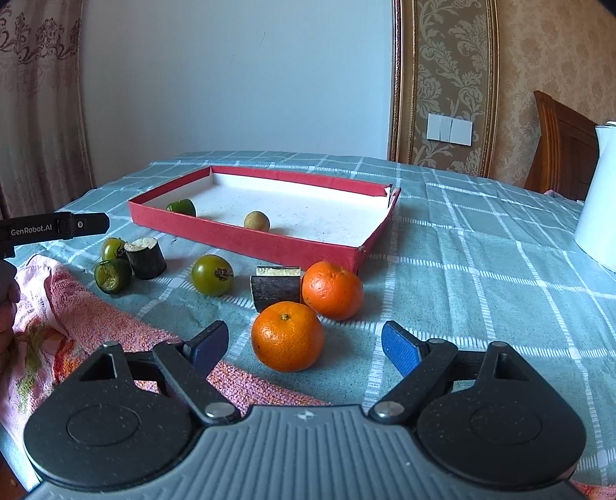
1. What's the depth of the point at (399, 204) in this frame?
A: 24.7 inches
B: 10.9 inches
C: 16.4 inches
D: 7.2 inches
C: 16.4 inches
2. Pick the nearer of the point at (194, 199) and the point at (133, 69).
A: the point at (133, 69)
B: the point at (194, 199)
B: the point at (194, 199)
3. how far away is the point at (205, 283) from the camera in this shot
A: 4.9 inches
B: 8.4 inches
B: 8.4 inches
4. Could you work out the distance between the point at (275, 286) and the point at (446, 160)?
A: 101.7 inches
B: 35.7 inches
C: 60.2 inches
B: 35.7 inches
